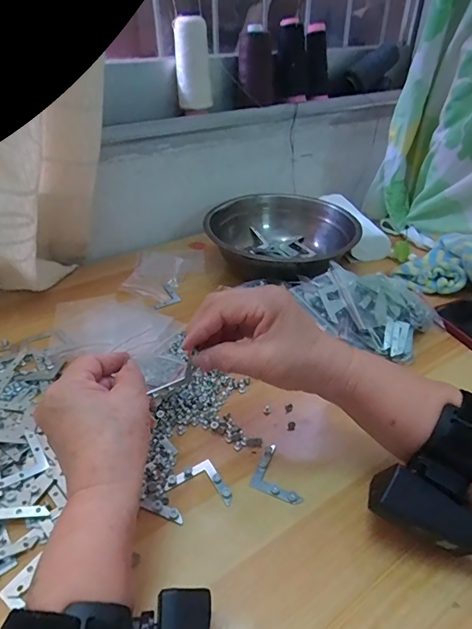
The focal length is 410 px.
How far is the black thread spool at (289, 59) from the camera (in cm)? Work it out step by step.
Opposite edges: (292, 17), (291, 102)
Physical size: about 14.3 cm
Size in pixels = sqrt((292 - 291)^2 + (102 - 17)^2) = 85 px
Distance = focal length * physical size / size in pixels = 410 * 14.3 / 85 = 69.0 cm
